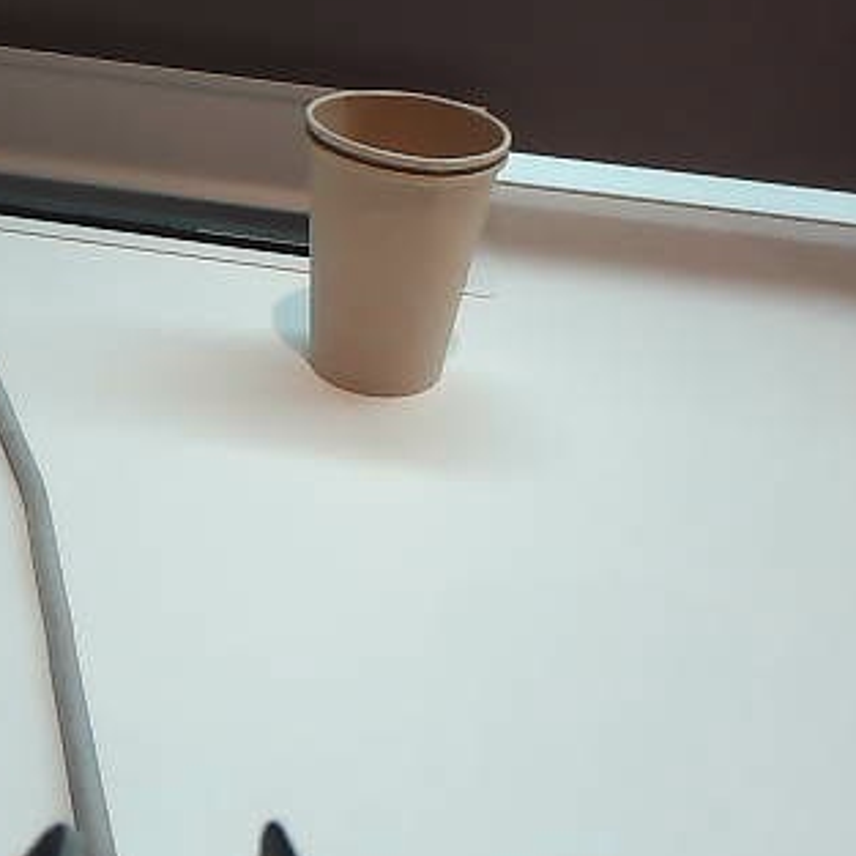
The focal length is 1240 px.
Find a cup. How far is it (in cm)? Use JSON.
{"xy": [400, 165], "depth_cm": 41.7}
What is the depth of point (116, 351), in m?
0.488
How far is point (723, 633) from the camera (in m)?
0.365
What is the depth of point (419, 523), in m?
0.400
